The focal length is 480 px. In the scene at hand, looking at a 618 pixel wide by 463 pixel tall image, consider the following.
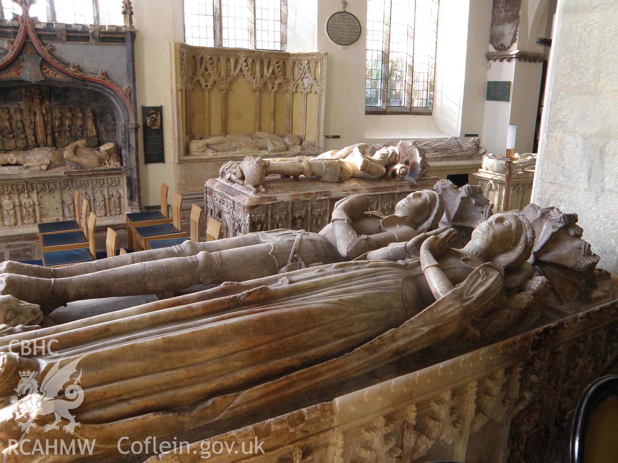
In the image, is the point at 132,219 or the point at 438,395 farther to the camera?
the point at 132,219

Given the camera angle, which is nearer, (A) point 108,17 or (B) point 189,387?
(B) point 189,387

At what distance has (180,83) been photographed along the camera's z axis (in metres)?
7.43

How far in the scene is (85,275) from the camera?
213 centimetres

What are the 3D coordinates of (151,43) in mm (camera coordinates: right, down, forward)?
(-2367, -2827, 7191)

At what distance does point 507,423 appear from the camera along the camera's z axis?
2.35 m

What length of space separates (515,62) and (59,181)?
904 centimetres

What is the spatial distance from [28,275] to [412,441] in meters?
1.79

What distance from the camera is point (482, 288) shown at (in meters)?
2.17

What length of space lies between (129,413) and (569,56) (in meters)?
3.39

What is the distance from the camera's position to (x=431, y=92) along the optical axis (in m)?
11.1

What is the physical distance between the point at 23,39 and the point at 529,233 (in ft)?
22.0

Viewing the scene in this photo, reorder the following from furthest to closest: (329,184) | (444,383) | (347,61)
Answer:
1. (347,61)
2. (329,184)
3. (444,383)

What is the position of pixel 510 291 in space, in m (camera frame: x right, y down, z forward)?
(1.03, 0.31, 2.46)

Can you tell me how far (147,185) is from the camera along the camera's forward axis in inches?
303

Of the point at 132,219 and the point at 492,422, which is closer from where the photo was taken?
the point at 492,422

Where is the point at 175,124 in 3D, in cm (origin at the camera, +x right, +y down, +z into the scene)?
(-210, -169, 754)

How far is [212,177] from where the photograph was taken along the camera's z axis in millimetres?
8102

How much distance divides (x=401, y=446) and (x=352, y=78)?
26.7ft

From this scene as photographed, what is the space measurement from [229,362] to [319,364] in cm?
35

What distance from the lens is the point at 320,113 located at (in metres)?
8.70

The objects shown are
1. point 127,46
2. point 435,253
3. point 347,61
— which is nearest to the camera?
point 435,253

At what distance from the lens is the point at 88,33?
261 inches
